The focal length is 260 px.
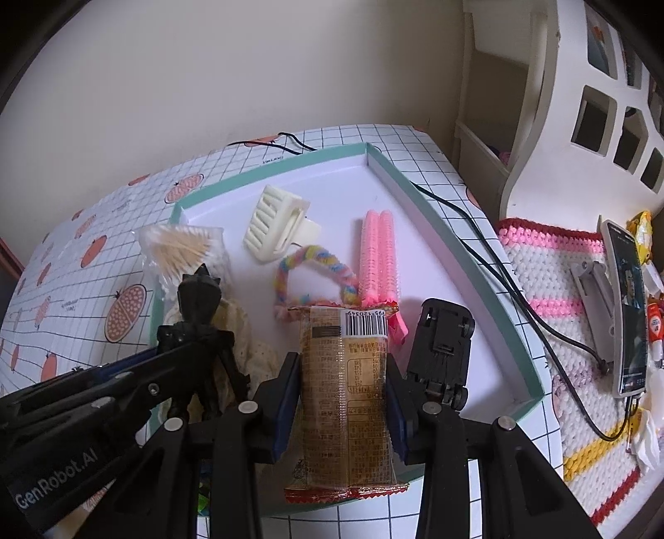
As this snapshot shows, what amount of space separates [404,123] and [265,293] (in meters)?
0.412

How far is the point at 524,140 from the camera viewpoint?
0.198m

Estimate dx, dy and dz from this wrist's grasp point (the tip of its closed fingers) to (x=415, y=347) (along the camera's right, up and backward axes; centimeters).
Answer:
(4.1, 0.7, -0.2)

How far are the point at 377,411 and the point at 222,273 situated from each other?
5.84 inches

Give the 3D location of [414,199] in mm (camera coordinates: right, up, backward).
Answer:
(67, 80, -202)

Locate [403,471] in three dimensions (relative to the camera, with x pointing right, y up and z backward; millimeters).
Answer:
(34, -90, -102)

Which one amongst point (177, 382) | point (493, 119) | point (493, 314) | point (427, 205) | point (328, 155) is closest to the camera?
point (177, 382)

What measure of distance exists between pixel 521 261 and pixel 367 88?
0.370 m

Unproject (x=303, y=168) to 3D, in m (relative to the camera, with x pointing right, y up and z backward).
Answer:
(-0.036, 0.138, -0.257)

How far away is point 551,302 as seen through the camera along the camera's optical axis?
17.0 cm

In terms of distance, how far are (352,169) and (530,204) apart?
0.662ft

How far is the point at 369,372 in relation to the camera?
0.101 meters

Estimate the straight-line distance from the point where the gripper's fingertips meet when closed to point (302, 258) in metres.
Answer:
0.073

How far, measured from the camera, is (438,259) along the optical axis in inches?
7.51

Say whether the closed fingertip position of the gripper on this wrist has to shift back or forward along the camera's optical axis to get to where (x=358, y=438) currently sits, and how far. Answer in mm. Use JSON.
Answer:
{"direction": "back", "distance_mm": 38}

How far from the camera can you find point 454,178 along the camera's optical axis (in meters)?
0.259

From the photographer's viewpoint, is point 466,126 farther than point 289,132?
No

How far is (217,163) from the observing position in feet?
1.110

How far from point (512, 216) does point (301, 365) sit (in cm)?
24.0

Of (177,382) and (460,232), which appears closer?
(177,382)

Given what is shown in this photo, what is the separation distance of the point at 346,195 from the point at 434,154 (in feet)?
0.534

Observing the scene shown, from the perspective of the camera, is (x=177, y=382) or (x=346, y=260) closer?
(x=177, y=382)

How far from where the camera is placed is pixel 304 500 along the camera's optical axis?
7.9 cm

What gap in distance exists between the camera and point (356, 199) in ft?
0.783

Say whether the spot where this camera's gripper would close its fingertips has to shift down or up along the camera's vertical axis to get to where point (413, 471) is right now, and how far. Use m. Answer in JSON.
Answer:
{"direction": "down", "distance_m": 0.052}

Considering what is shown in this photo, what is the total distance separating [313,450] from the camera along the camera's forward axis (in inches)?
3.57

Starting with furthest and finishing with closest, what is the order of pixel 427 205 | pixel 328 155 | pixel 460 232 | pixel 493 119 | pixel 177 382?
pixel 493 119
pixel 328 155
pixel 460 232
pixel 427 205
pixel 177 382
